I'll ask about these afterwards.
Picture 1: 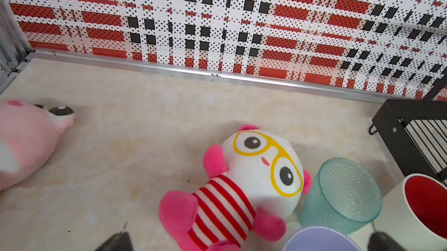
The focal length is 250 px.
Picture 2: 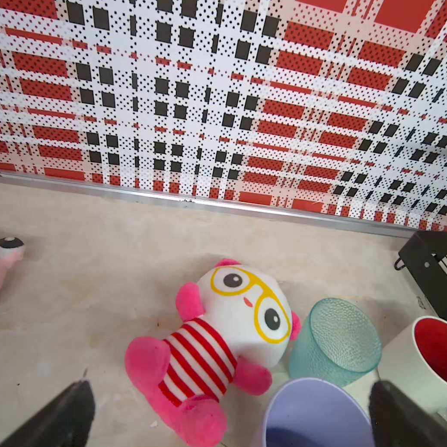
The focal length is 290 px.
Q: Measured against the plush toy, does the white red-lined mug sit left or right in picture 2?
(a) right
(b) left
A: a
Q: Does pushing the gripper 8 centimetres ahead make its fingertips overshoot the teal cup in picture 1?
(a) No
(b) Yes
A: a
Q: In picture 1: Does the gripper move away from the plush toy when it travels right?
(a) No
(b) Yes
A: a
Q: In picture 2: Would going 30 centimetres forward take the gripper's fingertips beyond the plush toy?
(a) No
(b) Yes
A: b
